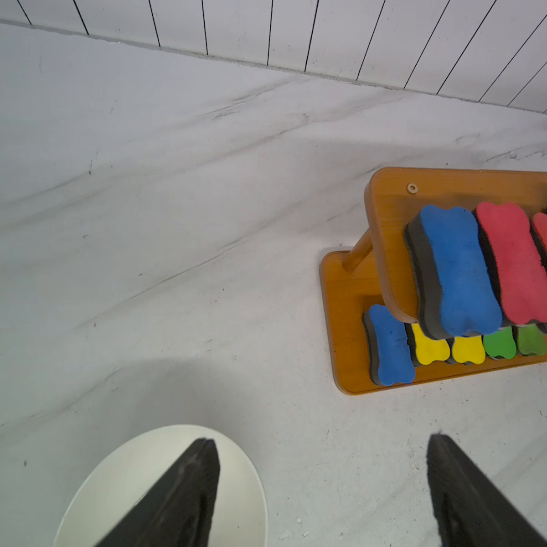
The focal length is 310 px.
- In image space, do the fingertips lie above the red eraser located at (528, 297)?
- no
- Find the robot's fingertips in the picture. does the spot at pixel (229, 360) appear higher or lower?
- higher
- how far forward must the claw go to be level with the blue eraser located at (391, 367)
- 15.0cm
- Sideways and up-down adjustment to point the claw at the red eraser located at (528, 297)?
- 11.8cm to the right, 0.1cm up
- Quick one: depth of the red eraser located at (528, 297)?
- 17.0cm
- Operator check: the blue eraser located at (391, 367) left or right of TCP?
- right
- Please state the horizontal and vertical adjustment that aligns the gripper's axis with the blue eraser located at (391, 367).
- 7.0cm to the right, 10.7cm down
